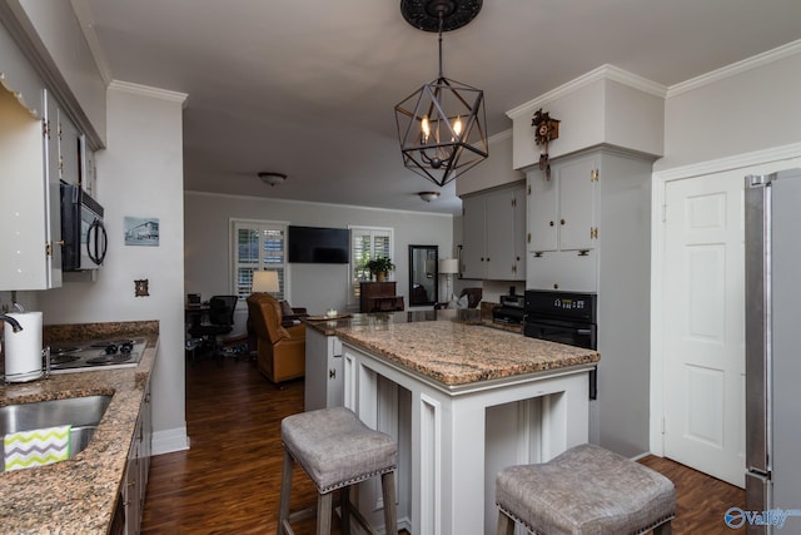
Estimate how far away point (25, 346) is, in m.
1.604
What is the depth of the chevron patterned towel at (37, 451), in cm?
125.1
